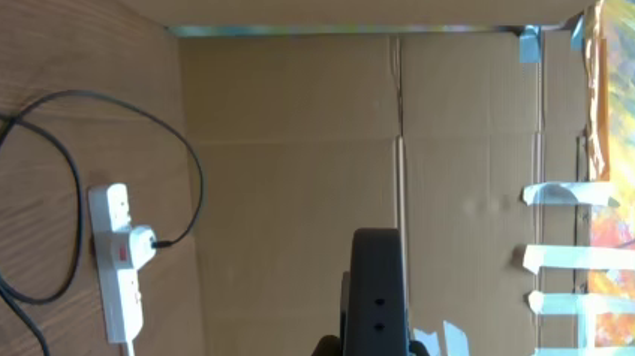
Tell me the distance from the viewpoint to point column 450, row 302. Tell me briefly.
About 1038 millimetres from the camera.
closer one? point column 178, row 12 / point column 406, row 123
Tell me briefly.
Point column 178, row 12 is nearer.
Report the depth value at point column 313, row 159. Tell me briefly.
Depth: 1014 millimetres.
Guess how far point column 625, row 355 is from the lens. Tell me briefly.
Somewhere near 1033 millimetres.
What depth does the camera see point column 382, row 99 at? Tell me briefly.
The camera is 991 millimetres from point column 382, row 99.
